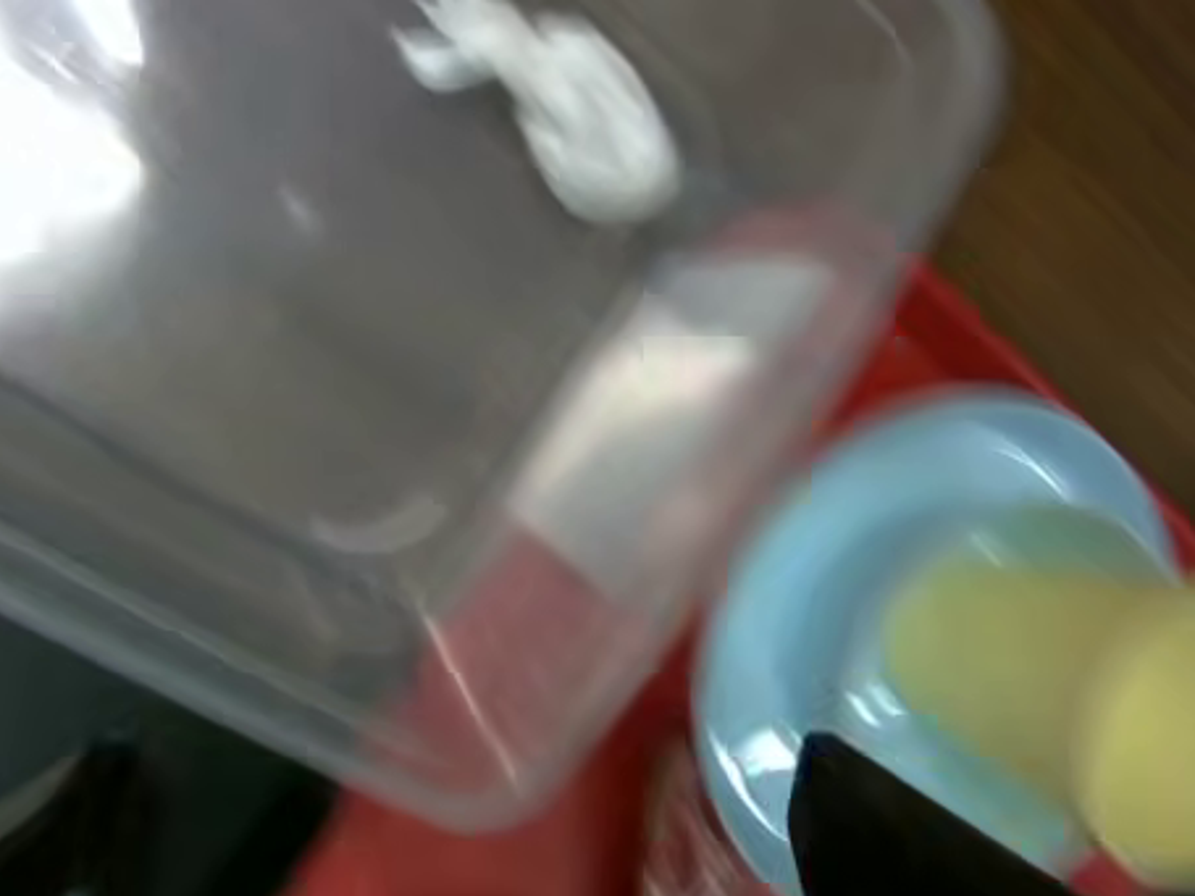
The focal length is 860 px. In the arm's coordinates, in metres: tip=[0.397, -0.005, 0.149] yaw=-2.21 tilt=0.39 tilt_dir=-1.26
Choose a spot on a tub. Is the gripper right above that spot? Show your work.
Tub: pixel (164, 395)
Going straight down, the gripper lands at: (344, 518)
Offset right in the picture ~ -0.049 m
Offset up in the picture ~ 0.036 m
Picture right, in the arm's axes = (cos(yaw), sin(yaw)) = (cos(-2.21), sin(-2.21)) = (-0.597, -0.803)
Picture up, in the arm's axes = (-sin(yaw), cos(yaw)) = (0.803, -0.597)
Move = offset right * picture right + offset up * picture up = -0.049 * (-0.597, -0.803) + 0.036 * (0.803, -0.597) = (0.058, 0.018) m
Target = tip + move = (0.397, -0.005) + (0.058, 0.018) = (0.455, 0.013) m
Distance to move = sqrt(0.058**2 + 0.018**2) = 0.061 m
Lined up (within 0.02 m)? 0.061 >= 0.02, so no
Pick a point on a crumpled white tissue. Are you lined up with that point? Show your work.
Crumpled white tissue: pixel (560, 103)
Going straight down, the gripper lands at: (344, 518)
Offset right in the picture ~ 0.054 m
Offset up in the picture ~ 0.111 m
Picture right, in the arm's axes = (cos(yaw), sin(yaw)) = (cos(-2.21), sin(-2.21)) = (-0.597, -0.803)
Picture up, in the arm's axes = (-sin(yaw), cos(yaw)) = (0.803, -0.597)
Move = offset right * picture right + offset up * picture up = 0.054 * (-0.597, -0.803) + 0.111 * (0.803, -0.597) = (0.057, -0.110) m
Target = tip + move = (0.397, -0.005) + (0.057, -0.110) = (0.454, -0.115) m
Distance to move = sqrt(0.057**2 + (-0.110)**2) = 0.124 m
Lined up (within 0.02 m)? 0.124 >= 0.02, so no
